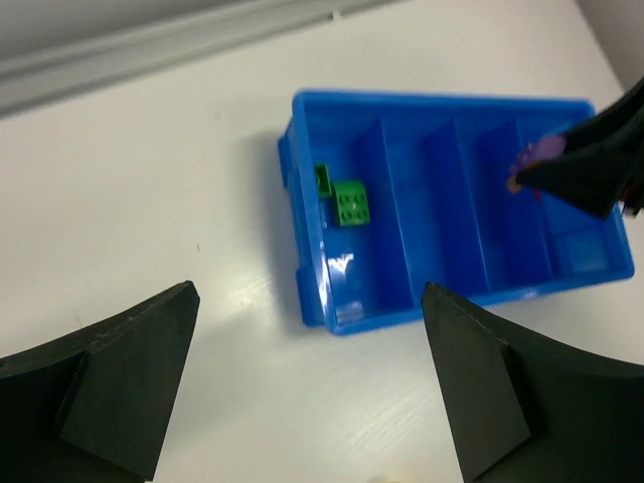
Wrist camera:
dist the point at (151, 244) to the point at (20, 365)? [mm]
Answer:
Somewhere around 282 millimetres.
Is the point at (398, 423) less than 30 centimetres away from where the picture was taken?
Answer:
nope
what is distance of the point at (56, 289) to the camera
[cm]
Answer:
Close to 31.1 centimetres.
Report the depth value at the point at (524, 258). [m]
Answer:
0.426 metres.
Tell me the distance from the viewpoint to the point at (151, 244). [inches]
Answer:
Looks like 13.4 inches.
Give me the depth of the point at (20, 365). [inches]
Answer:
Its depth is about 2.9 inches.
